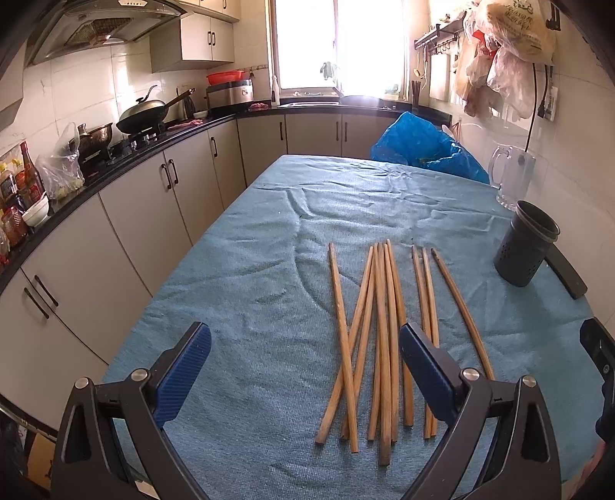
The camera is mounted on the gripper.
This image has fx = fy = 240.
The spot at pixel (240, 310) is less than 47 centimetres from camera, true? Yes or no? yes
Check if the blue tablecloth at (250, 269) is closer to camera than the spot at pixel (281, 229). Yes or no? yes
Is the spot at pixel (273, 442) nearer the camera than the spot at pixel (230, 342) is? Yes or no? yes
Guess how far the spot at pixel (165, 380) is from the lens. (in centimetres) 6.3 centimetres
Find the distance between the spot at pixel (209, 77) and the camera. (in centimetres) 138.2 centimetres
